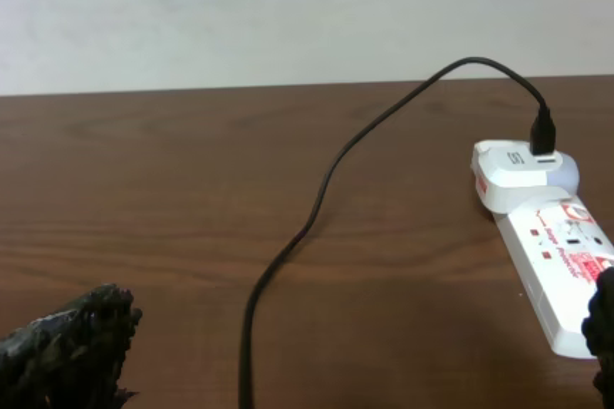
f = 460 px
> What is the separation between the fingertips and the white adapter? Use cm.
Roughly 25.0 cm
